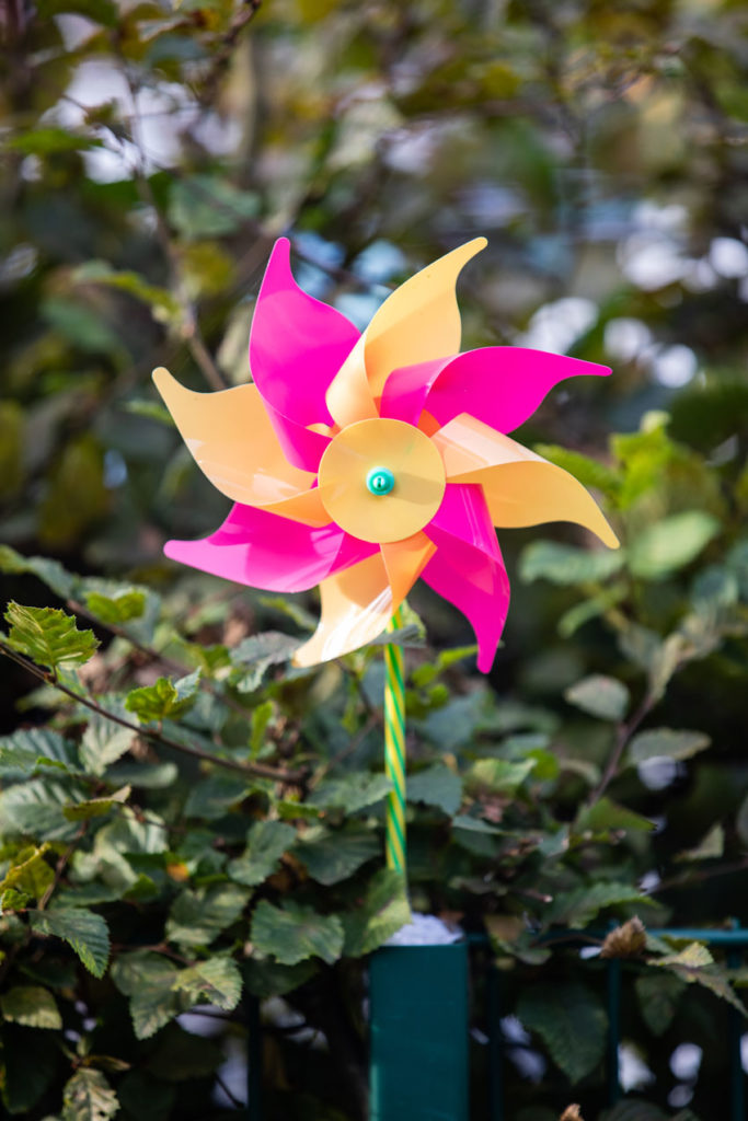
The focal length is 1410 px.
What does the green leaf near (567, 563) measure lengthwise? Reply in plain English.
Around 0.071 m, longest side.

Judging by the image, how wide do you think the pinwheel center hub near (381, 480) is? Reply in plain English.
My estimate is 0.063 m.

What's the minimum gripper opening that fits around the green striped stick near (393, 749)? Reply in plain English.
It measures about 0.009 m.

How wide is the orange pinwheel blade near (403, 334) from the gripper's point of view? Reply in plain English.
Something like 0.042 m.

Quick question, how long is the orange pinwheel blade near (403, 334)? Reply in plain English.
close to 0.119 m

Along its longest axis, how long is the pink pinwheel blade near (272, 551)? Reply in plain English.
Maybe 0.110 m.

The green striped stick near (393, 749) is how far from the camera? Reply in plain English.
It's 0.744 m away.

